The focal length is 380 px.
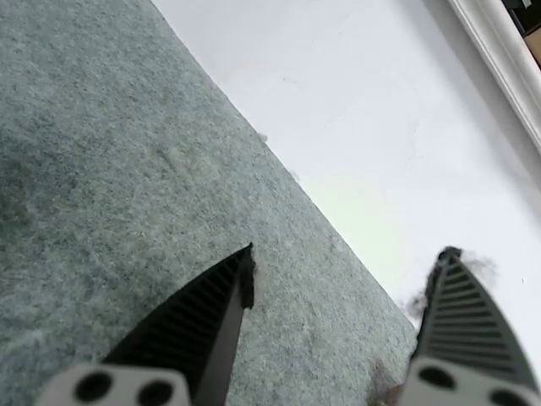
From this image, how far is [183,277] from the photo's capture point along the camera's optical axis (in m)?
0.26

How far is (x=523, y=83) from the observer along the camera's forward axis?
343mm

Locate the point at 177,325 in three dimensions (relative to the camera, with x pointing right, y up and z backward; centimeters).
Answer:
(-2.3, -3.0, -9.3)

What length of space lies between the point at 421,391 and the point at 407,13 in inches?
15.16

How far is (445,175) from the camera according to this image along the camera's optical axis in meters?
0.43

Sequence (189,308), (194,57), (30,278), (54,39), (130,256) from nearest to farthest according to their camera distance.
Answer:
(189,308) → (30,278) → (130,256) → (54,39) → (194,57)

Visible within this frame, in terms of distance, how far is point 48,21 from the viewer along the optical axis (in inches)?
11.01

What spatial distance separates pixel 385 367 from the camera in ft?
1.36

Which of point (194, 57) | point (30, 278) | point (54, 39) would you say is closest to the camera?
point (30, 278)

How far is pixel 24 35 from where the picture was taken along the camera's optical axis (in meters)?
0.26

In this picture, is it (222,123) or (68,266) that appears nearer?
(68,266)

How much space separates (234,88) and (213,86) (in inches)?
1.03

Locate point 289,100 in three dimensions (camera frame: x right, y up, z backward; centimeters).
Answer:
(2.2, 11.8, -43.4)

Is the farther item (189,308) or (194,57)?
(194,57)

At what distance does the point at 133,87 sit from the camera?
31.8 cm

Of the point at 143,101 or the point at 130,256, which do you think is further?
the point at 143,101

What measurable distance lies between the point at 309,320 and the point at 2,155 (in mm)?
264

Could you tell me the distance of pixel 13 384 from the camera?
0.510ft

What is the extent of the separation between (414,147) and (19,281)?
0.39 m

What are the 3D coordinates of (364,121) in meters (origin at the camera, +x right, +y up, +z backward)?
(0.106, 0.092, -0.425)

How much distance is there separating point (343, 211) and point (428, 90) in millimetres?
169

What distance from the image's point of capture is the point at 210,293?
0.11 meters

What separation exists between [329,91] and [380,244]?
0.676 feet
